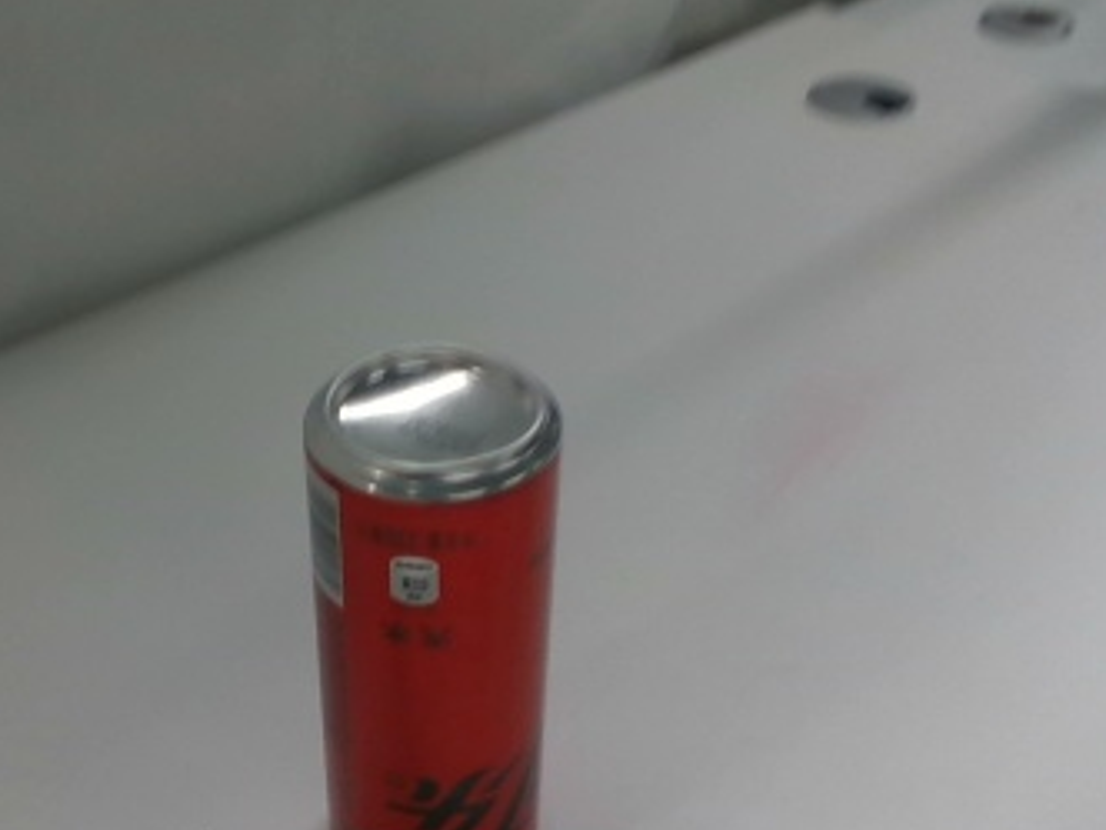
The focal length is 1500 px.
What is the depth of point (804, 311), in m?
0.571
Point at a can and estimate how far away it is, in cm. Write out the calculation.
Location: (431, 628)
Opposite edges: (318, 631), (548, 631)
Span in pixels = 548 − 318 = 230 px
True span ≈ 5.0 cm
Distance from the camera = focal length × true span / span in pixels = 1500 × 5.0 / 230 = 32.6 cm
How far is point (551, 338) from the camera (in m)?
0.565
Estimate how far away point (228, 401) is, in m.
0.530
